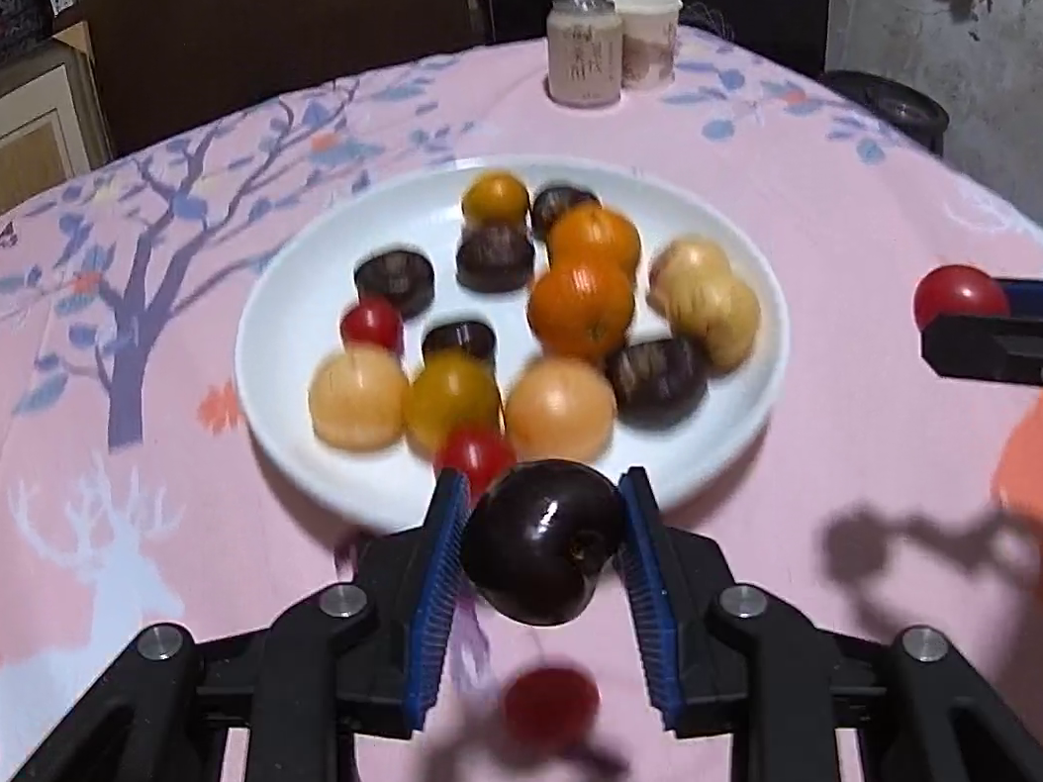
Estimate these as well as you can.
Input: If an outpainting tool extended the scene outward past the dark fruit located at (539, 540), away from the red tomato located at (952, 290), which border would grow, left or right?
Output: Left
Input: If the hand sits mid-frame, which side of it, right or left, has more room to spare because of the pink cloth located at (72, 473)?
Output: Right
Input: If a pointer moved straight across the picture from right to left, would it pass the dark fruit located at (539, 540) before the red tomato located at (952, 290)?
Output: No
